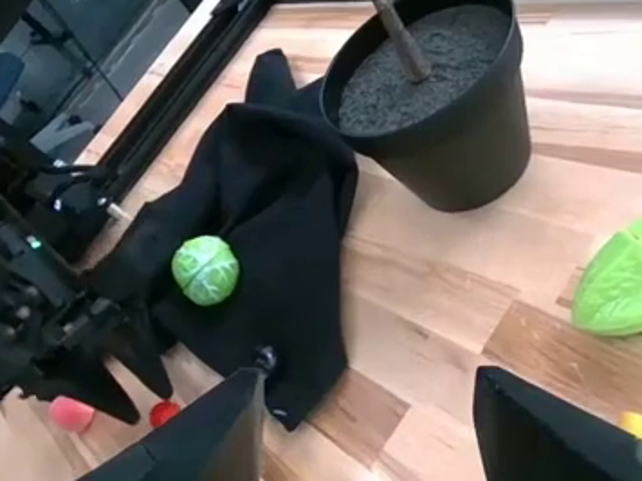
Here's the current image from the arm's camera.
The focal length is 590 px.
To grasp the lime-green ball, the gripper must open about five centimetres.
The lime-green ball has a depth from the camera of forty-four centimetres.
